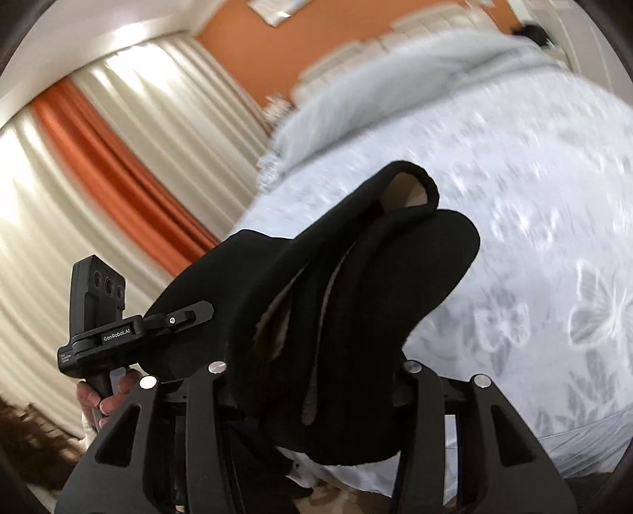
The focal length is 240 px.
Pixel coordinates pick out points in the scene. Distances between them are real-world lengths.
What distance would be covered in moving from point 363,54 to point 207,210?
1.724 metres

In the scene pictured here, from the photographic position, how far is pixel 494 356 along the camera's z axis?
0.198 metres

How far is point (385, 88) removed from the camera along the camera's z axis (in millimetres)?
811

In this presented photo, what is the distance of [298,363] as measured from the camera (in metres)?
0.075

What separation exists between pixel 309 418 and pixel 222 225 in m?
1.892

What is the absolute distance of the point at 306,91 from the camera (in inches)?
68.17

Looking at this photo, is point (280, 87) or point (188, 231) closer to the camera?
point (188, 231)

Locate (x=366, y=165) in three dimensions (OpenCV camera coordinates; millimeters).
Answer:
(166, -294, 730)

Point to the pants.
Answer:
(356,301)

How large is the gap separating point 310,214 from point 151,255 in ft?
4.101

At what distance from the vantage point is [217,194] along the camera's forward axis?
5.843 ft

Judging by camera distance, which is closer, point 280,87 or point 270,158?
point 270,158

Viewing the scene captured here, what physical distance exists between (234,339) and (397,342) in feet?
0.177

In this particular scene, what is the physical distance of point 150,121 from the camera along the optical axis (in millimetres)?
1366

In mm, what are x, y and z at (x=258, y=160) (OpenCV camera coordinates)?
(-538, -918, 2146)

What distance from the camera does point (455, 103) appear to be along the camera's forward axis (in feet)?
2.244

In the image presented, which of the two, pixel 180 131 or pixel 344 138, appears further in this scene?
pixel 180 131

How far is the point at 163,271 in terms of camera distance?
1417 millimetres
